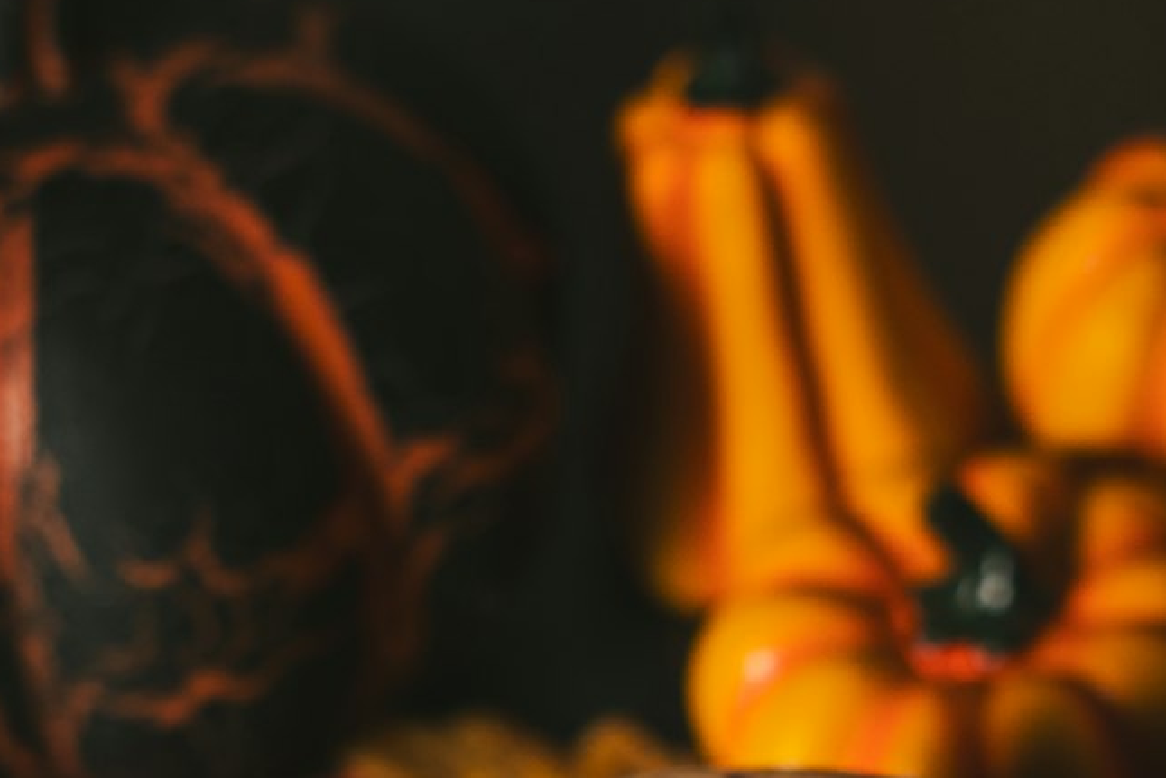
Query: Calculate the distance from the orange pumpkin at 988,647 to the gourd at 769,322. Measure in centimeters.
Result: approx. 7.8 cm
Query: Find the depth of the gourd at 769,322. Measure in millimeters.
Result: approx. 572 mm
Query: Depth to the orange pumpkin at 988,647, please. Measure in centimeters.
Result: approx. 52.4 cm
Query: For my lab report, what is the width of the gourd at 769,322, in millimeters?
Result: approx. 48 mm
